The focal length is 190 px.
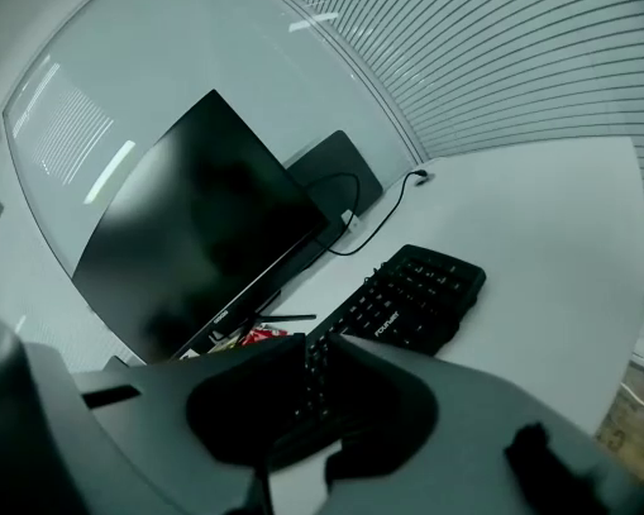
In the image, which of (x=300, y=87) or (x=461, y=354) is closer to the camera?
(x=461, y=354)

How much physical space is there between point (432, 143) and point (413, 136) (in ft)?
0.242

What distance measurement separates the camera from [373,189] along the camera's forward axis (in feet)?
1.811

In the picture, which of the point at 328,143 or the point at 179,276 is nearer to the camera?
the point at 179,276

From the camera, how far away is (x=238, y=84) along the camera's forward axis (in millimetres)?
411

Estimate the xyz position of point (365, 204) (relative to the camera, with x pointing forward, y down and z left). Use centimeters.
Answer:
(55.6, -15.9, -13.1)

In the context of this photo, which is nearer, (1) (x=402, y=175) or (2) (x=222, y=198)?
(2) (x=222, y=198)

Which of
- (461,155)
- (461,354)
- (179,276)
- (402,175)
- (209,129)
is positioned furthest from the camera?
(402,175)

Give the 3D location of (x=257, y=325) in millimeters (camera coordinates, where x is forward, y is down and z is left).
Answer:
(458, 174, 161)

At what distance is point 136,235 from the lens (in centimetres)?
30.2

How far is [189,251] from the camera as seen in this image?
13.23 inches

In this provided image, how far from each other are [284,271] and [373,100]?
643 millimetres

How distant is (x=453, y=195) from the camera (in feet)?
1.172

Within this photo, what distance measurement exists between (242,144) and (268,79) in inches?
13.94

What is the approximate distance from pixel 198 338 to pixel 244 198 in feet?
1.126

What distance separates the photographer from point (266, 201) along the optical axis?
0.343m

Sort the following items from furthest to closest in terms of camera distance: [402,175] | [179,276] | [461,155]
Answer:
[402,175], [461,155], [179,276]

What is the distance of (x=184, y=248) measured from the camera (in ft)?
1.091

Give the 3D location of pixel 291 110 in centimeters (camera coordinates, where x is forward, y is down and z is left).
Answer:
(47.9, -44.2, 8.9)

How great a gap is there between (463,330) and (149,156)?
58.6cm

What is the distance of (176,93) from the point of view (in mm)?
363

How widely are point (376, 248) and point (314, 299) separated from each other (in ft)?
0.579

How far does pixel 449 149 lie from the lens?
1.677 feet
